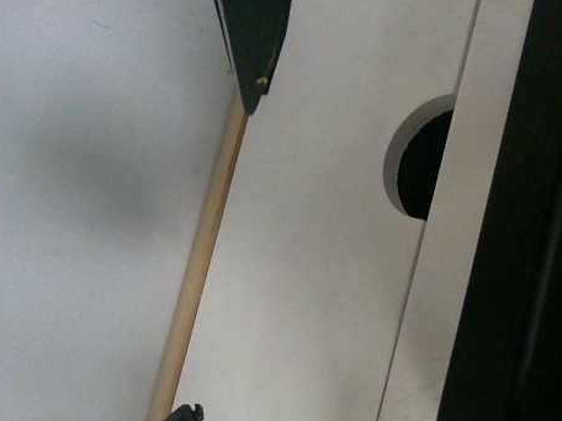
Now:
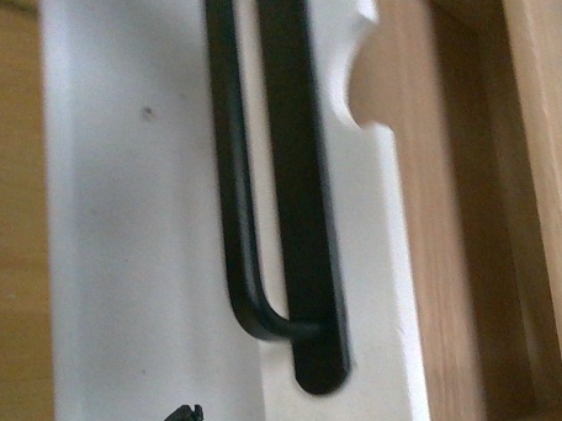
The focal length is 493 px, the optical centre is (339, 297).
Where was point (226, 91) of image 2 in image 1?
moved
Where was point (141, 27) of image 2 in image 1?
out of view
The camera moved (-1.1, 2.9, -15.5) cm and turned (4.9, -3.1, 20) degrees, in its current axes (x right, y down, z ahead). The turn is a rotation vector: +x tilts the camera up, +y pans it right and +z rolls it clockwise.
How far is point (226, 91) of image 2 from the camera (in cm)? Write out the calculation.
Same point in image 1: it moved, so can't triangulate
Depth by eye ≈ 16.7 cm
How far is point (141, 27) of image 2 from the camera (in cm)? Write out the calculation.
Same point in image 1: out of view, so can't triangulate
Depth by eye ≈ 34.2 cm
